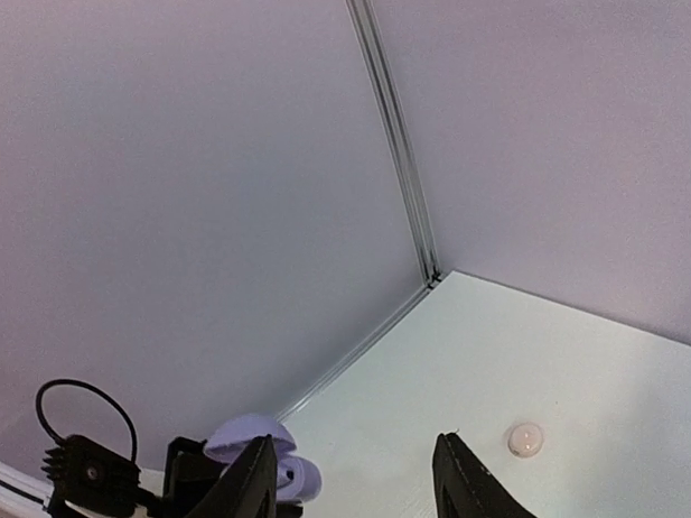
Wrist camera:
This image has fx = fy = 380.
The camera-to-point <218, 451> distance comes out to 151 mm.
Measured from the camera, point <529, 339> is 609 mm away.
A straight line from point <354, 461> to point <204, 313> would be 324 mm long.
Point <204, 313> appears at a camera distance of 568 mm.
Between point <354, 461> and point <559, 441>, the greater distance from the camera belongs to point <354, 461>.
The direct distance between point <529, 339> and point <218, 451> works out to 597 mm.
